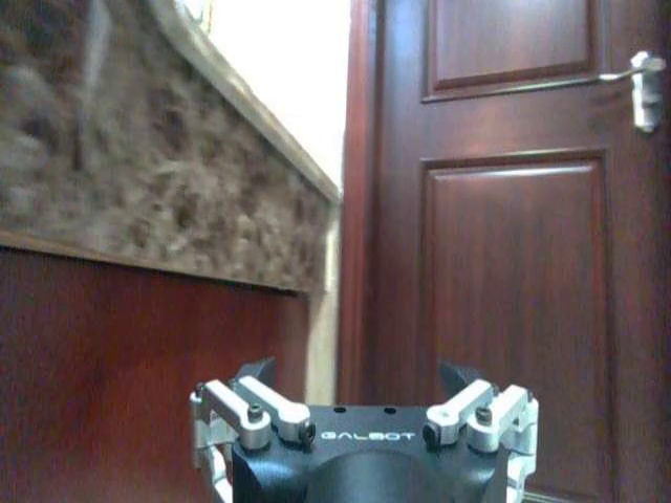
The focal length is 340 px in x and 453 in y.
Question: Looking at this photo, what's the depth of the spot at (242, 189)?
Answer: 51.6 centimeters, roughly.

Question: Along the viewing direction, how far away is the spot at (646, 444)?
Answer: Close to 73.7 centimeters.

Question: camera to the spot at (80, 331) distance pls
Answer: 33.5 centimeters, roughly.

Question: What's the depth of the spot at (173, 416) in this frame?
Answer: I'd say 45.1 centimeters.

